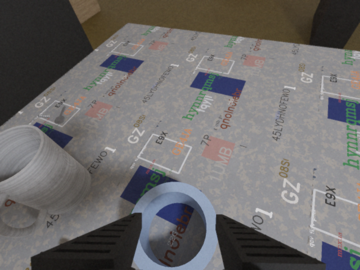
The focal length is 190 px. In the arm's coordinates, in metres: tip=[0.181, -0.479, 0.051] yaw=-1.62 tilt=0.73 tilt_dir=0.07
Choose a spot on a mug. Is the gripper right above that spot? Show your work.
Mug: pixel (40, 178)
Where the gripper would land if it went straight down: (190, 243)
Gap right in the image: about -0.164 m
Gap up in the image: about 0.054 m
Image right, in the arm's axes = (cos(yaw), sin(yaw)) = (cos(-1.62), sin(-1.62)) = (-0.049, -0.999)
Image up, in the arm's axes = (-sin(yaw), cos(yaw)) = (0.999, -0.049)
Move = gap right * image right + gap up * image up = -0.164 * (-0.049, -0.999) + 0.054 * (0.999, -0.049) = (0.062, 0.161) m
New position = tip + move = (0.181, -0.479) + (0.062, 0.161) = (0.243, -0.318) m
Distance to move = sqrt(0.062^2 + 0.161^2) = 0.173 m
Lined up (within 0.02 m)? 0.173 >= 0.02, so no
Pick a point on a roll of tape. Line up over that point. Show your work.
Roll of tape: pixel (162, 200)
Where the gripper would land if it went straight down: (190, 243)
Gap right in the image: about -0.034 m
Gap up in the image: about 0.046 m
Image right, in the arm's axes = (cos(yaw), sin(yaw)) = (cos(-1.62), sin(-1.62)) = (-0.049, -0.999)
Image up, in the arm's axes = (-sin(yaw), cos(yaw)) = (0.999, -0.049)
Move = gap right * image right + gap up * image up = -0.034 * (-0.049, -0.999) + 0.046 * (0.999, -0.049) = (0.048, 0.032) m
New position = tip + move = (0.181, -0.479) + (0.048, 0.032) = (0.229, -0.447) m
Distance to move = sqrt(0.048^2 + 0.032^2) = 0.058 m
Lined up before the move (within 0.02 m)? 0.058 >= 0.02, so no
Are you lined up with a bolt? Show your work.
Bolt: pixel (43, 116)
Where the gripper would land if it went straight down: (190, 243)
Gap right in the image: about -0.310 m
Gap up in the image: about 0.233 m
Image right, in the arm's axes = (cos(yaw), sin(yaw)) = (cos(-1.62), sin(-1.62)) = (-0.049, -0.999)
Image up, in the arm's axes = (-sin(yaw), cos(yaw)) = (0.999, -0.049)
Move = gap right * image right + gap up * image up = -0.310 * (-0.049, -0.999) + 0.233 * (0.999, -0.049) = (0.248, 0.298) m
New position = tip + move = (0.181, -0.479) + (0.248, 0.298) = (0.429, -0.181) m
Distance to move = sqrt(0.248^2 + 0.298^2) = 0.388 m
Lined up (within 0.02 m)? 0.388 >= 0.02, so no
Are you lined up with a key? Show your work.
Key: pixel (61, 117)
Where the gripper would land if it went straight down: (190, 243)
Gap right in the image: about -0.268 m
Gap up in the image: about 0.227 m
Image right, in the arm's axes = (cos(yaw), sin(yaw)) = (cos(-1.62), sin(-1.62)) = (-0.049, -0.999)
Image up, in the arm's axes = (-sin(yaw), cos(yaw)) = (0.999, -0.049)
Move = gap right * image right + gap up * image up = -0.268 * (-0.049, -0.999) + 0.227 * (0.999, -0.049) = (0.240, 0.257) m
New position = tip + move = (0.181, -0.479) + (0.240, 0.257) = (0.421, -0.222) m
Distance to move = sqrt(0.240^2 + 0.257^2) = 0.352 m
Lined up (within 0.02 m)? 0.352 >= 0.02, so no
